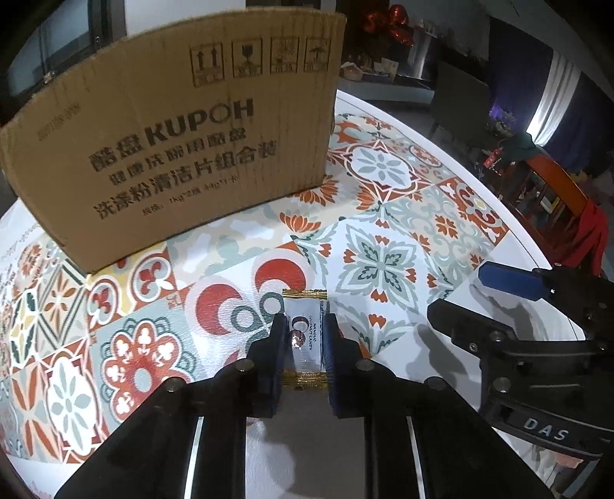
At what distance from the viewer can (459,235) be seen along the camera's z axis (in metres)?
0.190

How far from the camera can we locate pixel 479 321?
8.5 cm

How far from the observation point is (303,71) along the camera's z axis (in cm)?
10.7

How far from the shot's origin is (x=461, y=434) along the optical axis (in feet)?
0.142

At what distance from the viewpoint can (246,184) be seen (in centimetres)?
16.5

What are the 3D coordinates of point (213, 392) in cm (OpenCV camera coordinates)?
(-2.9, 4.2, 6.4)

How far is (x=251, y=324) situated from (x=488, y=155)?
0.650m

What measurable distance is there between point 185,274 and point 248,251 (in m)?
0.049

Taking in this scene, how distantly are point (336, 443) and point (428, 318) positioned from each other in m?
0.088

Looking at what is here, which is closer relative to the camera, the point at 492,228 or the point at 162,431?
the point at 162,431

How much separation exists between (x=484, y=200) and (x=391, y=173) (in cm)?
13.7

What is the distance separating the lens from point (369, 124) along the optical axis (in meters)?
0.302

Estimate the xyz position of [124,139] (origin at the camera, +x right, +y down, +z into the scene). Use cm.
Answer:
(-9.8, -6.6, 8.8)

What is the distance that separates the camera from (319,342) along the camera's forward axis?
0.382ft

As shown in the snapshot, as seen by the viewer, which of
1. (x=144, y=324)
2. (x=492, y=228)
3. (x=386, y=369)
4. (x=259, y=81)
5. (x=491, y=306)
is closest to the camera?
(x=386, y=369)

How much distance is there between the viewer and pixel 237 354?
127 mm

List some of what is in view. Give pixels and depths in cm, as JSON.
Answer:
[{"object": "cardboard box", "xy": [172, 153], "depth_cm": 11.4}, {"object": "patterned mat", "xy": [383, 230], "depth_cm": 18.6}, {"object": "candy", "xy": [302, 334], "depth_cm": 11.9}]

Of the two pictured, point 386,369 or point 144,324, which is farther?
point 144,324
